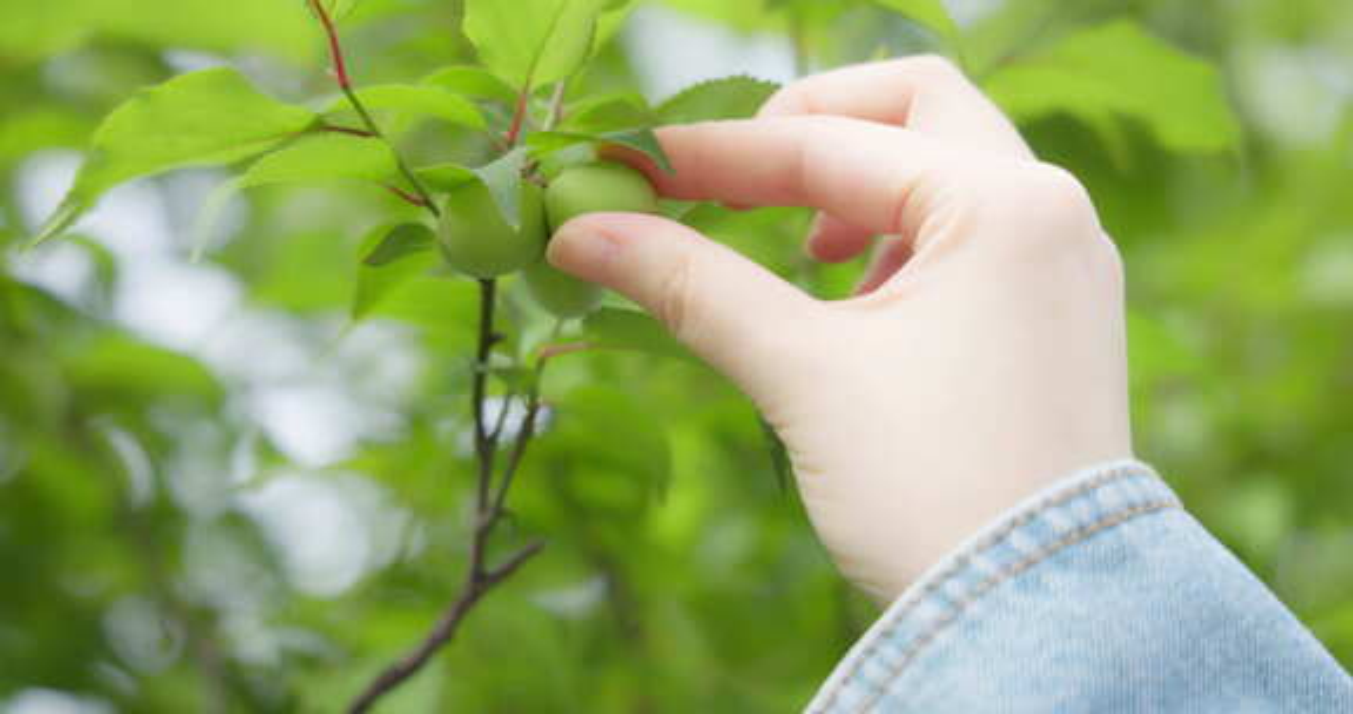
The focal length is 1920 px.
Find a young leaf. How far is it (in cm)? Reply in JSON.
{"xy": [177, 135], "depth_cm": 36.1}
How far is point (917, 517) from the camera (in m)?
0.347
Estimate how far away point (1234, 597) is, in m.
0.351
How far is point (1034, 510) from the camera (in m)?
0.343
